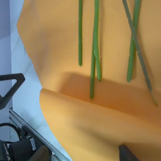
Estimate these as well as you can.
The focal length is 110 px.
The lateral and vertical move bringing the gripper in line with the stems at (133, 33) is 0.061 metres right and 0.084 metres up.
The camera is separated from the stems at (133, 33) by 0.127 metres.
